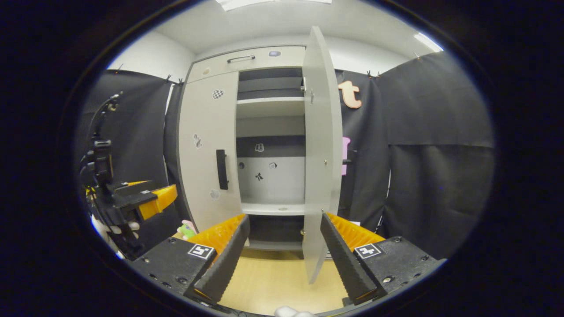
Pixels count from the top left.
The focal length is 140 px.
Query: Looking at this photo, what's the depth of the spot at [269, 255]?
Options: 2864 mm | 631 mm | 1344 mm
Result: 631 mm
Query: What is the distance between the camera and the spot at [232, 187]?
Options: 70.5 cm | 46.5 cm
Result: 46.5 cm
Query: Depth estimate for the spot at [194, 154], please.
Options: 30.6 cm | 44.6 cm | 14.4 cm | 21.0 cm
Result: 44.6 cm
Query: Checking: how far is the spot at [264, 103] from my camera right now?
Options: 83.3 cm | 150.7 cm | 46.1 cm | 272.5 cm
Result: 46.1 cm
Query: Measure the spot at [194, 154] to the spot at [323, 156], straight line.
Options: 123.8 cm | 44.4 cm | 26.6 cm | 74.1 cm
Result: 44.4 cm
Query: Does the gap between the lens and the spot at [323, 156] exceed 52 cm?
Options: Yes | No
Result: No
